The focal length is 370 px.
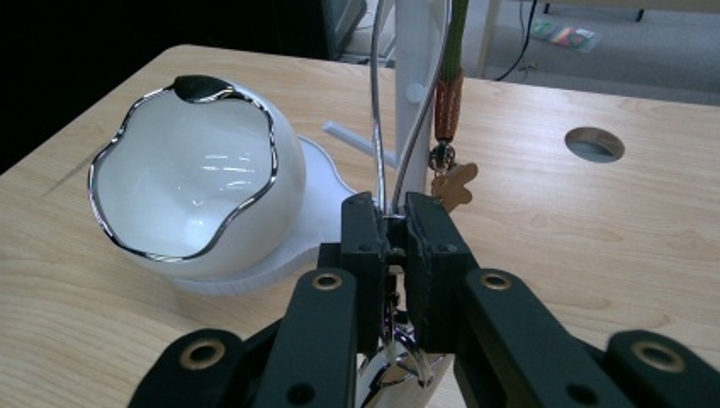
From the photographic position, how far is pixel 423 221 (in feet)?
0.295

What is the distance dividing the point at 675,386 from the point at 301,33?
5.207 feet

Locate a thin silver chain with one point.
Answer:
(376, 102)

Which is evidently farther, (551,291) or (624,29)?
(624,29)

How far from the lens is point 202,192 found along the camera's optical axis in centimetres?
28.8

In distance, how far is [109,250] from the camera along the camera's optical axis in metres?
0.302

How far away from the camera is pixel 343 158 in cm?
34.9

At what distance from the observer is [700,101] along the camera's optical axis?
1.385 m

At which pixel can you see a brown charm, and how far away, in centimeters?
(452, 184), 23.5 centimeters

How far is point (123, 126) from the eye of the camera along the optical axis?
24.9cm

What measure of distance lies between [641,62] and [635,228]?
1.758 metres

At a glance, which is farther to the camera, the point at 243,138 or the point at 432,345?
the point at 243,138

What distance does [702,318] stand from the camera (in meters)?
0.230

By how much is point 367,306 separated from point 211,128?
237mm

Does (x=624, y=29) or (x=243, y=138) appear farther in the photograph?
(x=624, y=29)

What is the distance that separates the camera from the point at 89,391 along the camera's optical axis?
0.756ft

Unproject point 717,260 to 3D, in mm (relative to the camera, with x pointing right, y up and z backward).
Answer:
(248, -40, -254)

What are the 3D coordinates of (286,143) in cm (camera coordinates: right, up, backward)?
(-4.5, 3.7, -22.6)

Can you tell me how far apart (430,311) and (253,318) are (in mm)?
203
